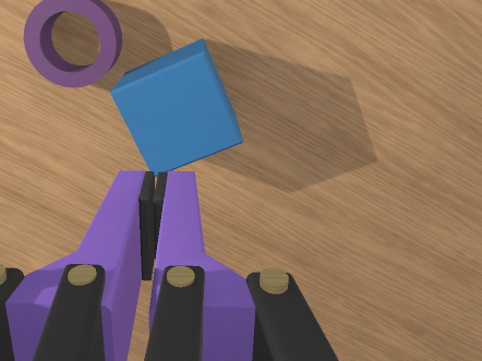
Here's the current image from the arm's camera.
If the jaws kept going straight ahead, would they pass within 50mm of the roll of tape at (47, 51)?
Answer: No.
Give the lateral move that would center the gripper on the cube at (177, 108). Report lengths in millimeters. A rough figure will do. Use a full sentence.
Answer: The left/right displacement of the cube at (177, 108) relative to the tool tip is 2mm right.
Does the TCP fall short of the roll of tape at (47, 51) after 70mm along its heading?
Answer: Yes.
